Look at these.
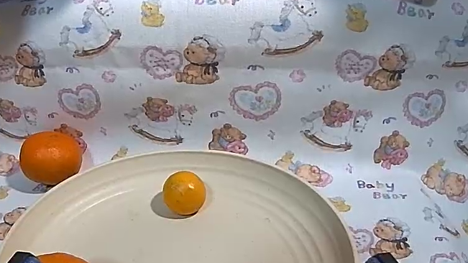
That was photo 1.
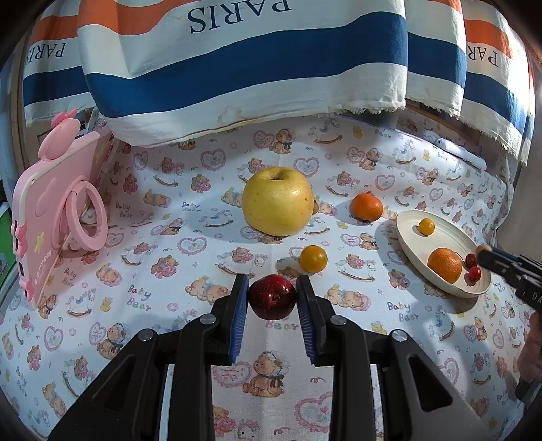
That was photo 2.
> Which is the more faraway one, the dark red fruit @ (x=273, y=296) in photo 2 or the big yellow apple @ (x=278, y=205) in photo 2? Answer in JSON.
{"result": "big yellow apple"}
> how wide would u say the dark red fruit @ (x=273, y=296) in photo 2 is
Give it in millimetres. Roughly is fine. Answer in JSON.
{"result_mm": 27}
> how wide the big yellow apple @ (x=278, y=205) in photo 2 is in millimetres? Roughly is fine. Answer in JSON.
{"result_mm": 84}
